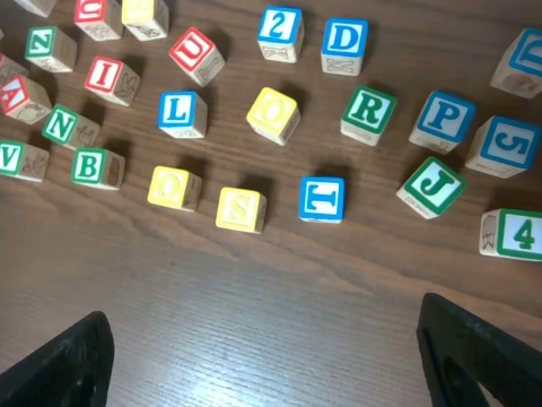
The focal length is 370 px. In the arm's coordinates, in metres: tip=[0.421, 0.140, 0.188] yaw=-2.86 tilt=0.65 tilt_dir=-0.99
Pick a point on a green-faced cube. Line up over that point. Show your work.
Green-faced cube: pixel (517, 231)
Where the gripper would land: (308, 293)
Offset right in the picture ~ 0.135 m
Offset up in the picture ~ 0.043 m
Picture right, in the arm's axes = (cos(yaw), sin(yaw)) = (cos(-2.86), sin(-2.86)) = (-0.961, -0.278)
Picture up, in the arm's axes = (-sin(yaw), cos(yaw)) = (0.278, -0.961)
Move = offset right * picture right + offset up * picture up = 0.135 * (-0.961, -0.278) + 0.043 * (0.278, -0.961) = (-0.118, -0.079) m
Goal = tip + move = (0.421, 0.140) + (-0.118, -0.079) = (0.303, 0.061) m
Length of the move = sqrt((-0.118)**2 + (-0.079)**2) = 0.142 m
Lined up before the move (within 0.02 m)? 0.142 >= 0.02, so no
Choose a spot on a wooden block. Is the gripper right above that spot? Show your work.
Wooden block: pixel (195, 54)
Where the gripper would land: (308, 293)
Offset right in the picture ~ -0.084 m
Offset up in the picture ~ 0.189 m
Picture right, in the arm's axes = (cos(yaw), sin(yaw)) = (cos(-2.86), sin(-2.86)) = (-0.961, -0.278)
Picture up, in the arm's axes = (-sin(yaw), cos(yaw)) = (0.278, -0.961)
Move = offset right * picture right + offset up * picture up = -0.084 * (-0.961, -0.278) + 0.189 * (0.278, -0.961) = (0.133, -0.158) m
Goal = tip + move = (0.421, 0.140) + (0.133, -0.158) = (0.554, -0.018) m
Length of the move = sqrt(0.133**2 + (-0.158)**2) = 0.207 m
Lined up (within 0.02 m)? 0.207 >= 0.02, so no
